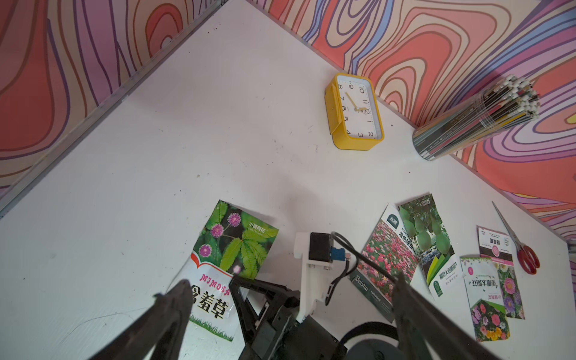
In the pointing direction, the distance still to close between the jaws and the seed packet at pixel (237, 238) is 17.1 centimetres.
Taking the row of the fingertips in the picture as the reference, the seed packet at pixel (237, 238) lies above it.
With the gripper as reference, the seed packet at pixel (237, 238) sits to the left.
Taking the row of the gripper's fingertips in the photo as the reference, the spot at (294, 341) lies below it.
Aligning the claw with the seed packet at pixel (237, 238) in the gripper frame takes 7.8 centimetres to the left and 12.6 centimetres down.
